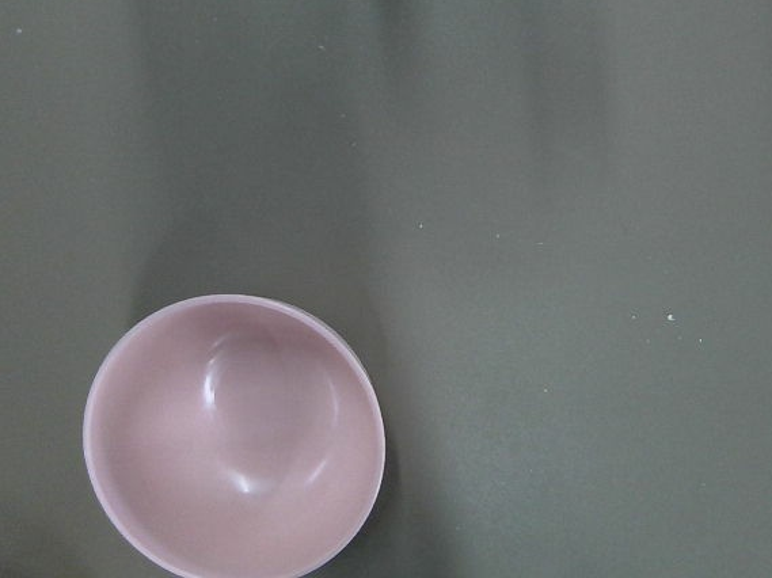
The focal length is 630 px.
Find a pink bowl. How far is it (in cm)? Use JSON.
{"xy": [236, 442], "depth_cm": 32.8}
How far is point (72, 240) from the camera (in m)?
0.33
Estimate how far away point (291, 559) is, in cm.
29.5
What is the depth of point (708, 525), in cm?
33.3
